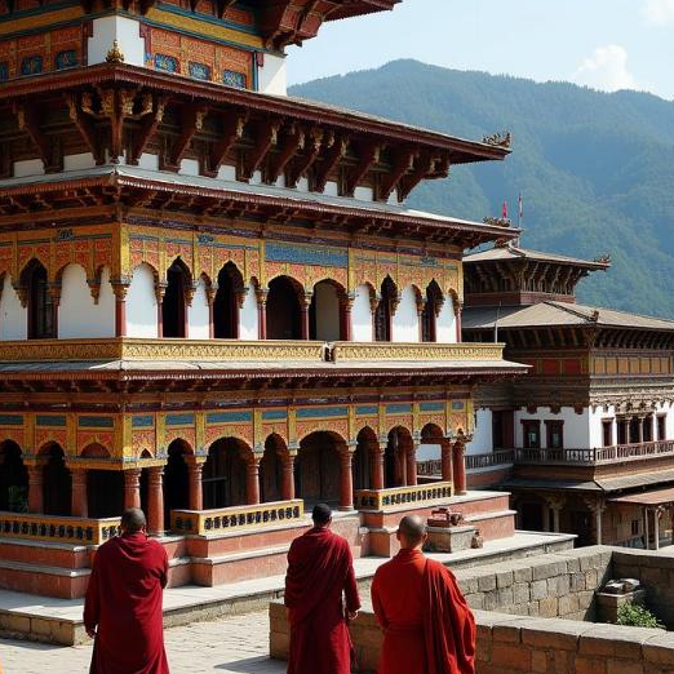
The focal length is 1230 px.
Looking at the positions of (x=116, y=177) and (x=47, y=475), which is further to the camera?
(x=47, y=475)

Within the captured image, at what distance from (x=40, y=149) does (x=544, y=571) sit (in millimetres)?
10558

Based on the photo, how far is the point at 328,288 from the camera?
24.8 metres

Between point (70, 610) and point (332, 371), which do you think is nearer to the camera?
point (70, 610)

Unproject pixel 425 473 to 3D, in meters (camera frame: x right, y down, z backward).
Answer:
(2.22, 3.41, -30.85)

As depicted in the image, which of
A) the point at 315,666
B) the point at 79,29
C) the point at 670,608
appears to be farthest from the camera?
the point at 79,29

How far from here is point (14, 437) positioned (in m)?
19.8

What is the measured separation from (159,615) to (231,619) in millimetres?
8169

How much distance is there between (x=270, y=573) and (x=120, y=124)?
750cm

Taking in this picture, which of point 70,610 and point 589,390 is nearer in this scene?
point 70,610

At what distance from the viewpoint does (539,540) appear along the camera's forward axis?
25.4 m

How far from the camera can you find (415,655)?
25.6 ft

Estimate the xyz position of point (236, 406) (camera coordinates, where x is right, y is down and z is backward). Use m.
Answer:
(-1.68, 1.16, -20.66)

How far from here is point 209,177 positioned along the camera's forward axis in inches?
828

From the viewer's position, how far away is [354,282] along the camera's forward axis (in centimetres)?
2376

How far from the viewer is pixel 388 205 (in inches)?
999

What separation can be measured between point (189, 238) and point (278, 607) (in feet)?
28.6

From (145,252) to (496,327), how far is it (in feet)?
55.3

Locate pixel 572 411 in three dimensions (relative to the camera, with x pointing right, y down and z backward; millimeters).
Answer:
(6632, 2087, -34644)

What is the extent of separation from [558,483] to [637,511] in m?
3.37

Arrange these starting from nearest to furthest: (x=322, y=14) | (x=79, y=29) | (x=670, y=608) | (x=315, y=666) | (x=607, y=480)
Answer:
1. (x=315, y=666)
2. (x=670, y=608)
3. (x=79, y=29)
4. (x=322, y=14)
5. (x=607, y=480)

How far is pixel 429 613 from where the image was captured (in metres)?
7.82

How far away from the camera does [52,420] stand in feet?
63.2
